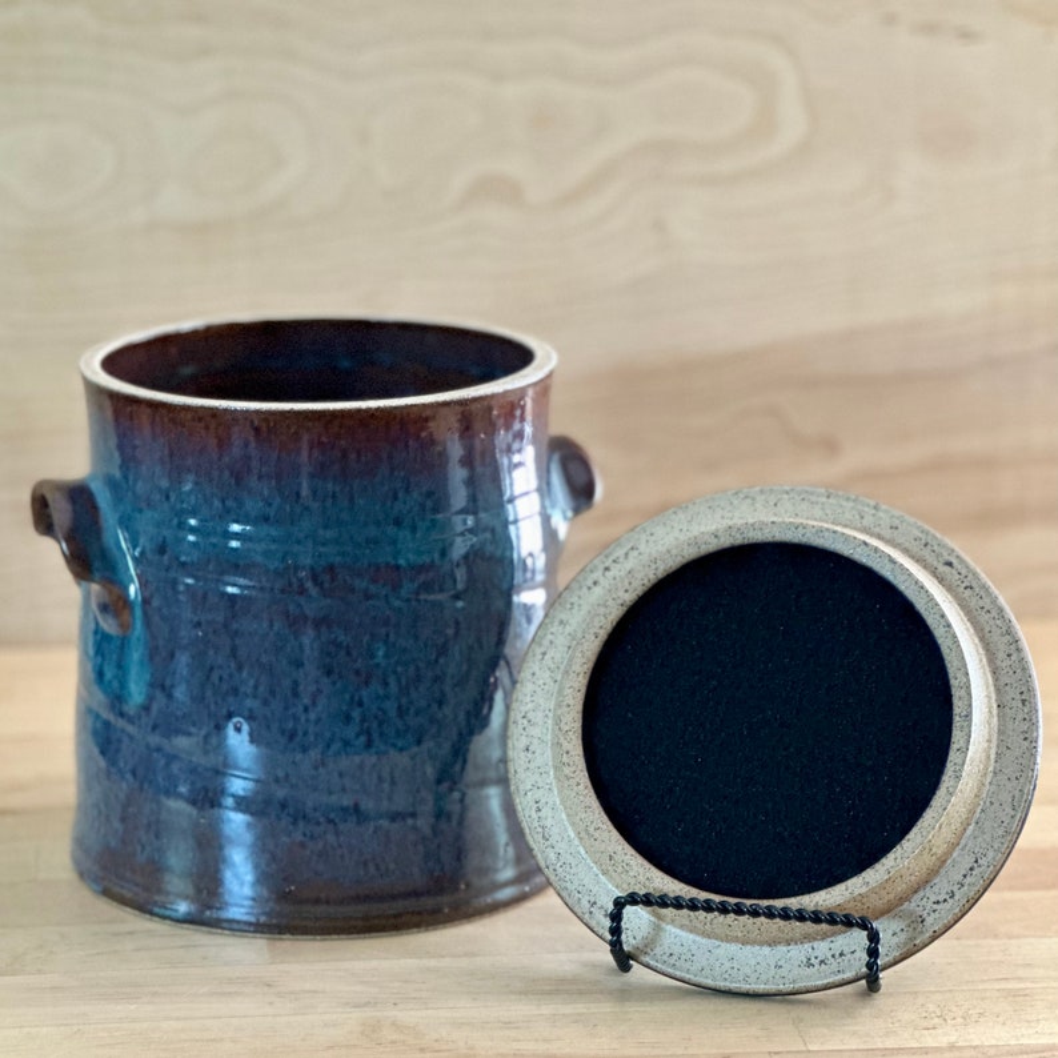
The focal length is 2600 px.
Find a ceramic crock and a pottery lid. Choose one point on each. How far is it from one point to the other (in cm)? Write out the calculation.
Ceramic crock: at (309, 617), depth ≈ 86.2 cm
Pottery lid: at (773, 740), depth ≈ 84.6 cm
Difference across the image ≈ 15.7 cm
Depth difference = 86.2 - 84.6 = 1.6 cm
Total distance = sqrt(difference across the image^2 + depth difference^2) = sqrt(15.7^2 + 1.6^2) = 15.8 cm
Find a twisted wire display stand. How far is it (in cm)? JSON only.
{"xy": [742, 912], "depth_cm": 82.9}
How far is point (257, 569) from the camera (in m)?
0.859
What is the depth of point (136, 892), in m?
0.905
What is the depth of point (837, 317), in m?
1.194
